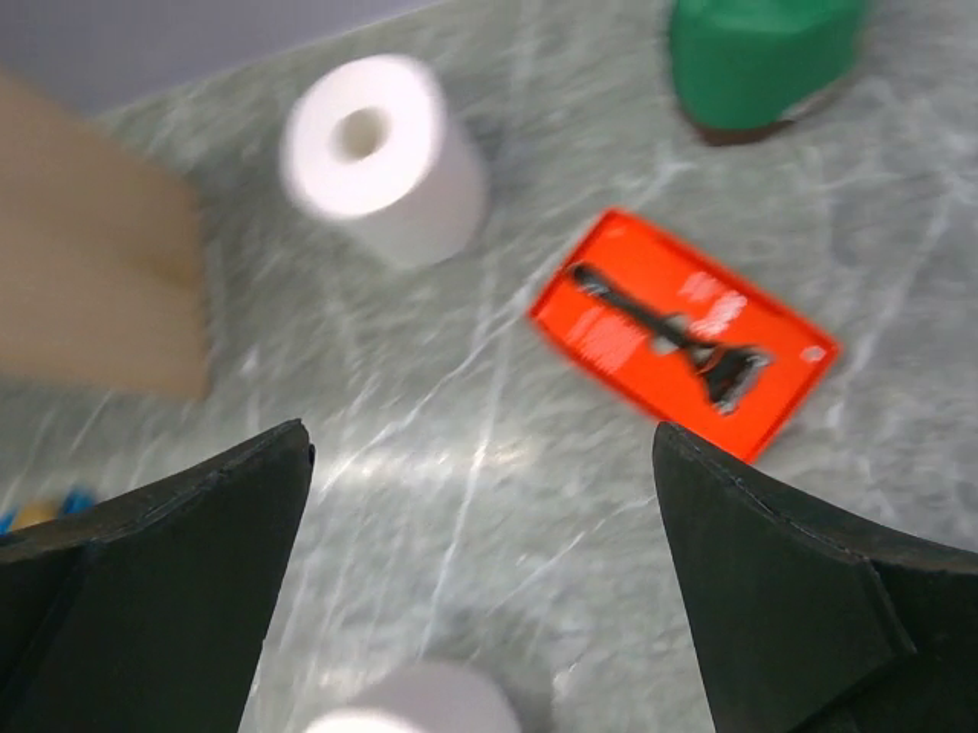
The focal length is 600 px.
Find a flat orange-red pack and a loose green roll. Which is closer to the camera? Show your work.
Flat orange-red pack: at (680, 327), depth ≈ 38.9 cm
Loose green roll: at (757, 52), depth ≈ 32.4 cm
Depths: 32.4 < 38.9
Answer: loose green roll
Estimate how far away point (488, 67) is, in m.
0.48
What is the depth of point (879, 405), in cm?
36.1
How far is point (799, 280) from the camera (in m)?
0.39
